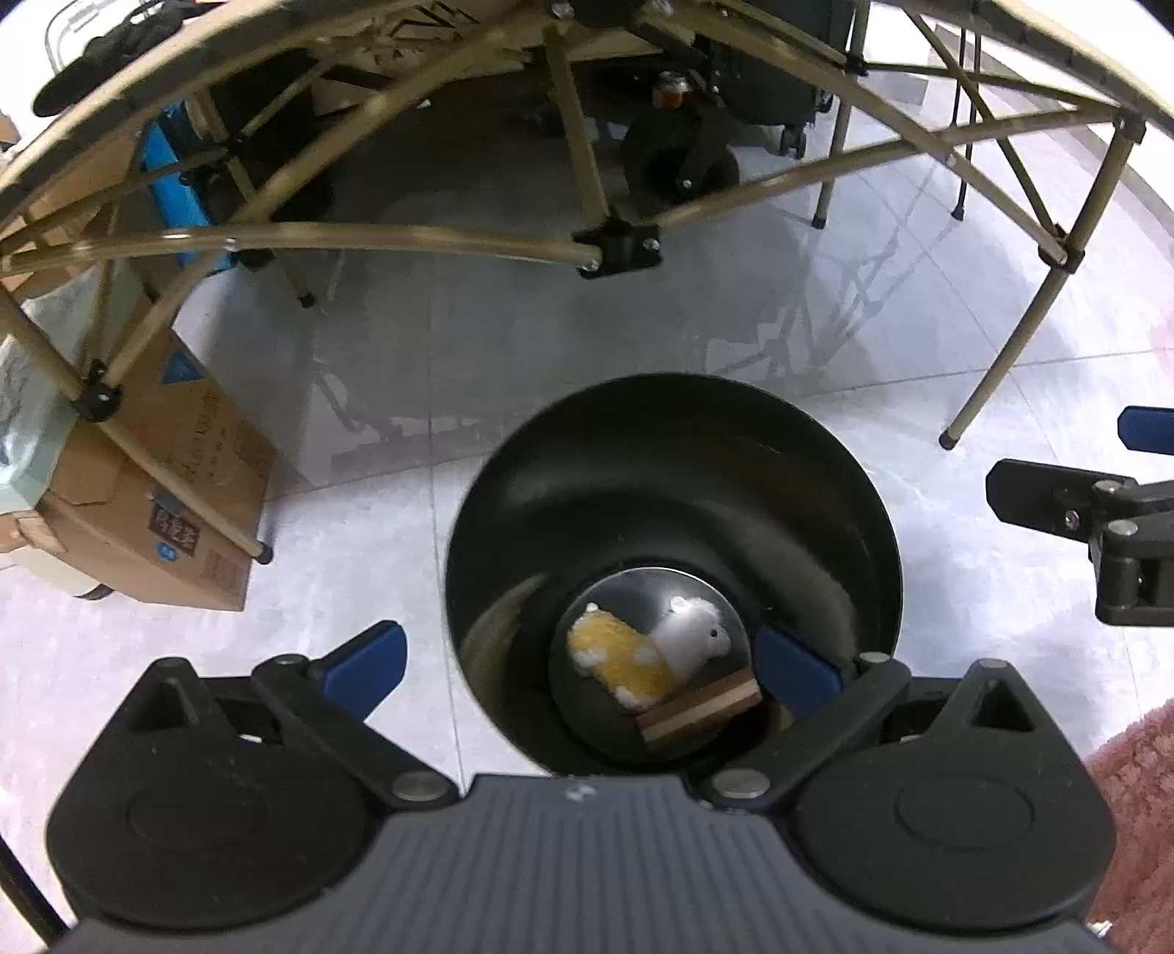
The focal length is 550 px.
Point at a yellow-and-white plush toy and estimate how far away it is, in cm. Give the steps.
Pixel: (638, 652)
Opposite edges: (594, 677), (696, 598)
Size in the image = sqrt((696 - 594)^2 + (677 - 598)^2) = 129 px
True size: about 11.1 cm
Distance = focal length * true size / size in the image = 550 * 11.1 / 129 = 47.3 cm
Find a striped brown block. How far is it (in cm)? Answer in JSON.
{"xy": [698, 716], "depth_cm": 39.9}
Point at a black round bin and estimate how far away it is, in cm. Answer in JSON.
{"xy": [821, 470], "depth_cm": 28.1}
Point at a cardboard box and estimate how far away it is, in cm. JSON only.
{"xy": [169, 505], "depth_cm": 41.8}
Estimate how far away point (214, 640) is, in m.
0.52
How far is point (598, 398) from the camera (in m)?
0.29
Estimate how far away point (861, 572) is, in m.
0.27
